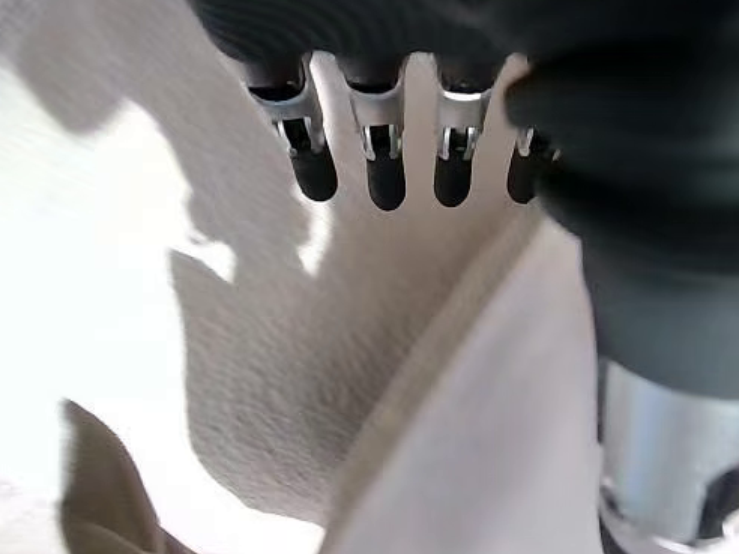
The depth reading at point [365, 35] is 9.9 cm.
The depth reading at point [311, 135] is 17.2 cm.
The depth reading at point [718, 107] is 5.8 cm.
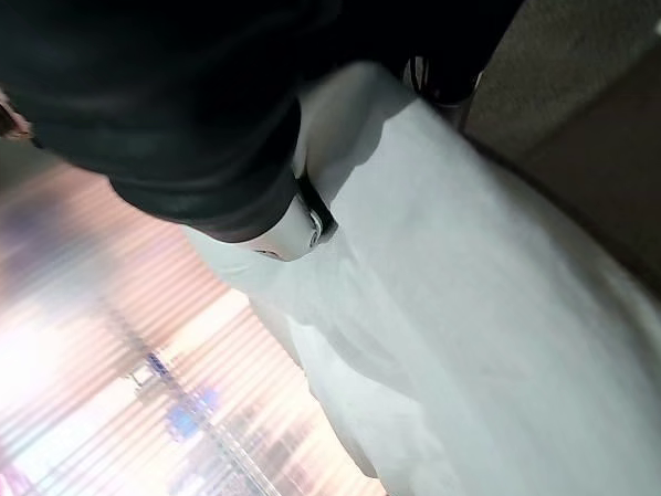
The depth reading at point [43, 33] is 7.2 cm.
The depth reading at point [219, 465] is 130.6 cm.
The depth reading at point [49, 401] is 130.4 cm.
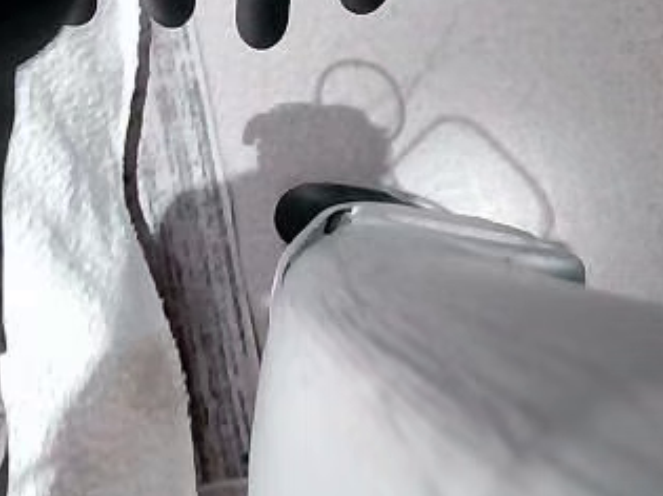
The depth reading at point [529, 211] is 65.4 cm.
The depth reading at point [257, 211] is 61.7 cm.
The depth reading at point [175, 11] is 18.6 cm.
